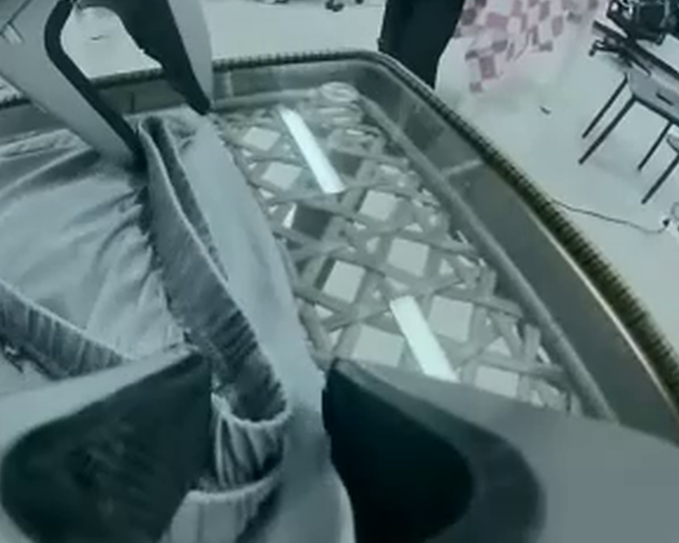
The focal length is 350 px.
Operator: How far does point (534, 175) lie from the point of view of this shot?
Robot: approx. 141.4 centimeters
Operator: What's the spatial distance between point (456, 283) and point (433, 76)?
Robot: approx. 124.1 centimeters
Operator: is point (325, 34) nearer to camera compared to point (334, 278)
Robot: no
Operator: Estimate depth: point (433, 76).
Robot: approx. 115.5 centimeters
